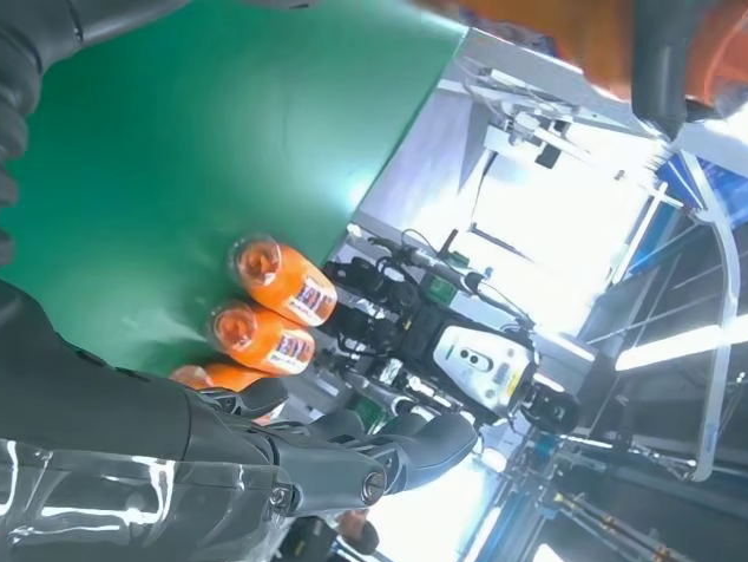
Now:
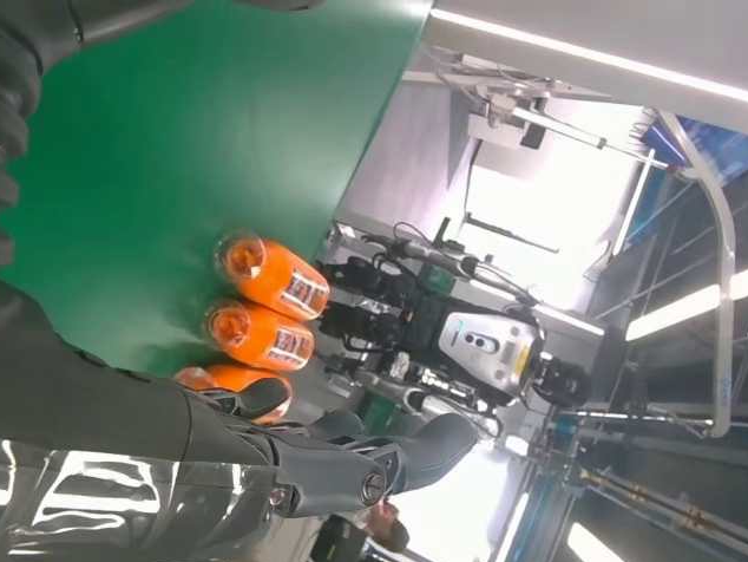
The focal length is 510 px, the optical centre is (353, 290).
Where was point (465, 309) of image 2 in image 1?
[463, 324]
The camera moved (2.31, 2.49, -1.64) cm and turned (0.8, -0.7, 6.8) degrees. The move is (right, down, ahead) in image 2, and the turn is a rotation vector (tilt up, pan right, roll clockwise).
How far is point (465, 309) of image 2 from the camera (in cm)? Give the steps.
Match in image 1: (463, 324)
Lens distortion: small
Corrected for the turn = (463, 324) rotated by (-0.8, 0.7, -6.8) degrees = (473, 318)
Parallax in y = 318 - 309 = 9 px, too small to triangulate
Estimated depth: about 157.5 cm
